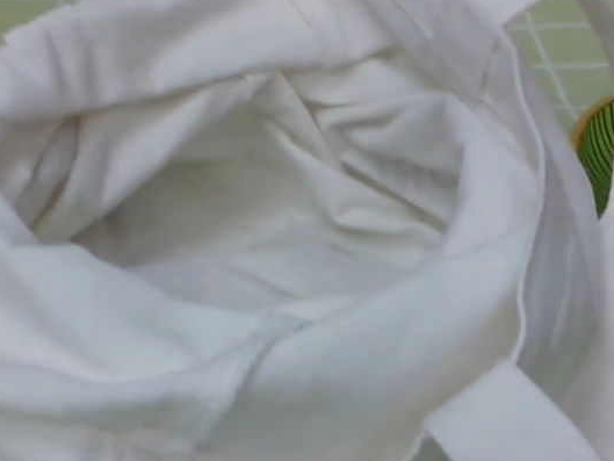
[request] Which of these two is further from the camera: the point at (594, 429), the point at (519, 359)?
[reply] The point at (594, 429)
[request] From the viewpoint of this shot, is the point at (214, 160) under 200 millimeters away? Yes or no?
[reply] No
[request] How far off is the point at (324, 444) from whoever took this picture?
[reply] About 235 millimeters
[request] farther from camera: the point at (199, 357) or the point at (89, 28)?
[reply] The point at (89, 28)
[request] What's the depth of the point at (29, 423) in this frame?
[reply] About 227 millimeters
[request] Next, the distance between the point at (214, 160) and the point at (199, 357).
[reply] About 191 millimeters
